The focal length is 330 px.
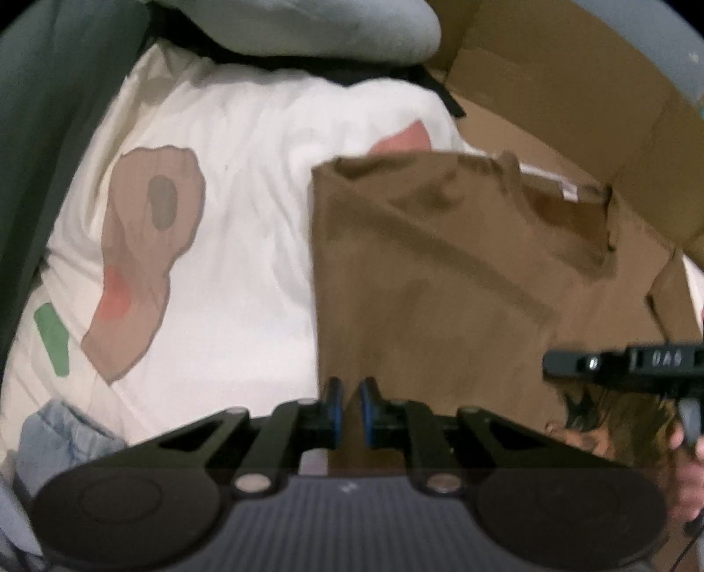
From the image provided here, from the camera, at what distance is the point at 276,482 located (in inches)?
2.40

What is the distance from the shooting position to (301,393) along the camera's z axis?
16.3cm

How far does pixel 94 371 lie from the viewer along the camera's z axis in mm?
148

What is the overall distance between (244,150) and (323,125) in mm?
50

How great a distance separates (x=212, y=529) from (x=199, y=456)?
0.024m

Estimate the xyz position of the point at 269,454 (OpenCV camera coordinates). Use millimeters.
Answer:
(-20, 35, 70)

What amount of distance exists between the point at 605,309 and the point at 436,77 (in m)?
0.361

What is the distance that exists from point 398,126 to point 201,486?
0.214 meters

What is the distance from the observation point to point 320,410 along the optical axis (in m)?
0.093

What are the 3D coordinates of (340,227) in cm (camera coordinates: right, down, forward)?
(-0.6, -4.2, 16.6)

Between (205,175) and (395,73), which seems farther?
(395,73)

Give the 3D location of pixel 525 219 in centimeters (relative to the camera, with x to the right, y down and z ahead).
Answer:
(14.6, -7.5, 24.0)

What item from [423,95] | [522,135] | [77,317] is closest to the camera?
[77,317]

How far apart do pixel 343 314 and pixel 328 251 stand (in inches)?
1.29

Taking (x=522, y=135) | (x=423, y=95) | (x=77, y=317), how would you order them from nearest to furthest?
(x=77, y=317), (x=423, y=95), (x=522, y=135)

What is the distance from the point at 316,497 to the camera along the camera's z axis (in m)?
0.058

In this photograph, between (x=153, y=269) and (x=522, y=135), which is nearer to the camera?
(x=153, y=269)

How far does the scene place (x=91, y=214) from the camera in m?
0.148

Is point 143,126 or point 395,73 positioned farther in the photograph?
point 395,73

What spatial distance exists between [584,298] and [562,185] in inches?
5.19

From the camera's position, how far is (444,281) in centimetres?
18.7

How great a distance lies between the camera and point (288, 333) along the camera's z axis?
0.170m

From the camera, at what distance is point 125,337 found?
0.511 feet
